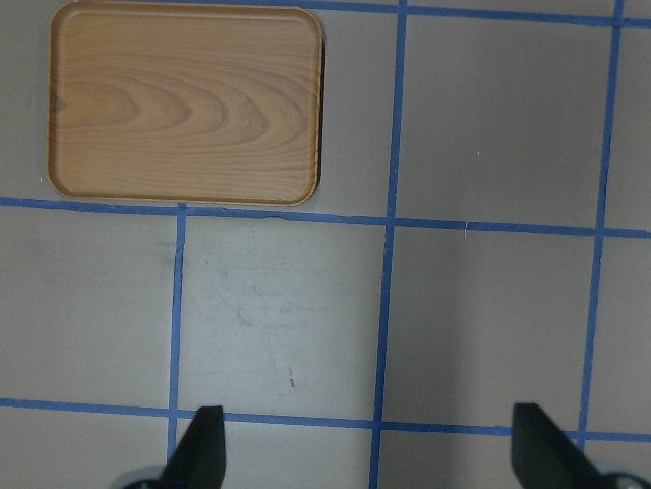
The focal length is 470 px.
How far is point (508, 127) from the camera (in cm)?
53.5
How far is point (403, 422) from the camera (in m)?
0.551
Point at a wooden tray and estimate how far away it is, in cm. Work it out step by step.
Location: (181, 102)
Edges: (50, 97), (320, 107)
Span in the image = √((320 - 50)² + (107 - 97)²) = 270 px
Actual span ≈ 30.8 cm
Distance = focal length × actual span / span in the image = 470 × 30.8 / 270 = 53.6 cm
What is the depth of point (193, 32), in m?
0.531
